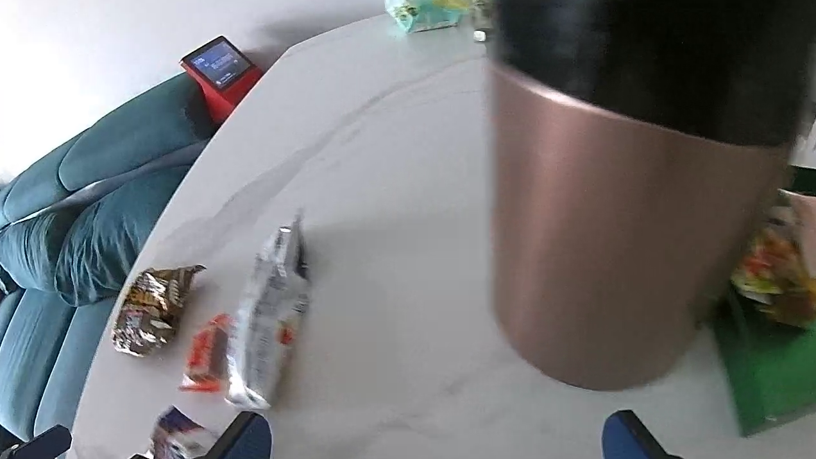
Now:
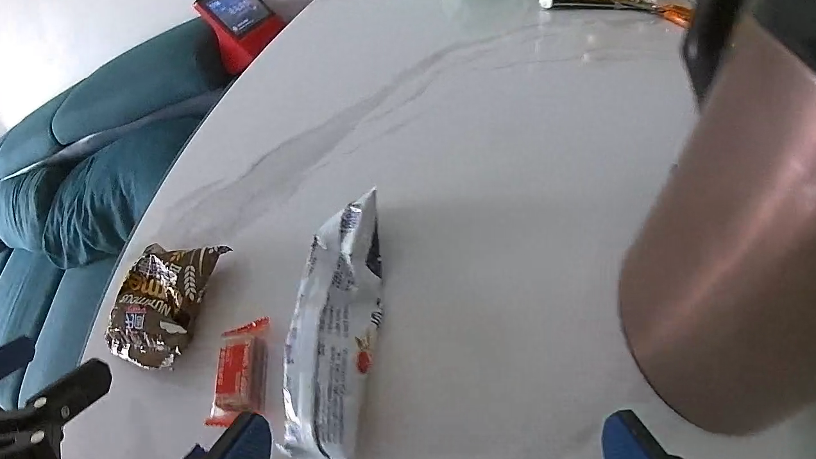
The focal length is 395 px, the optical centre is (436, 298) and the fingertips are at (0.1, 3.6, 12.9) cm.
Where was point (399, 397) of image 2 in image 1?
[316, 362]
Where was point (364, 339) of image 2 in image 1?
[286, 321]
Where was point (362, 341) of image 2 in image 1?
[285, 322]
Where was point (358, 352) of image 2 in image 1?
[281, 329]
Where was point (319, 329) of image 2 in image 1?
[253, 314]
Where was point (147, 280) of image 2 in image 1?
[143, 293]
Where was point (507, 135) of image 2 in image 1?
[421, 161]
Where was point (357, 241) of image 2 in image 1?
[288, 253]
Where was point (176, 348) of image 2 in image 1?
[162, 338]
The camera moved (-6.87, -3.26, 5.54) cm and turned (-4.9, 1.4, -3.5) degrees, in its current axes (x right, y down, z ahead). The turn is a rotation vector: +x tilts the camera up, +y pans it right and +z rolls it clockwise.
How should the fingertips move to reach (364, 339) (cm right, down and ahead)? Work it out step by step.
Match in image 1: (286, 321)
Lens distortion: too large to triangulate
Depth ≈ 19.0 cm
Right of the camera = (x - centre x) · depth / focal length = (364 - 436) · 19.0 / 395 = -3.5 cm
Down from the camera = (y - centre y) · depth / focal length = (339 - 298) · 19.0 / 395 = 2.0 cm
Offset = (right, down, depth) - fingertips = (-3.5, 2.0, 19.0) - (0.1, 3.6, 12.9) = (-3.6, -1.6, 6.1) cm
Between the fingers? no
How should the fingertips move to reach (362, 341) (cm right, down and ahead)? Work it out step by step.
Match in image 1: (285, 322)
Lens distortion: too large to triangulate
Depth ≈ 18.9 cm
Right of the camera = (x - centre x) · depth / focal length = (362 - 436) · 18.9 / 395 = -3.5 cm
Down from the camera = (y - centre y) · depth / focal length = (341 - 298) · 18.9 / 395 = 2.1 cm
Offset = (right, down, depth) - fingertips = (-3.5, 2.1, 18.9) - (0.1, 3.6, 12.9) = (-3.6, -1.5, 6.0) cm
Between the fingers? no
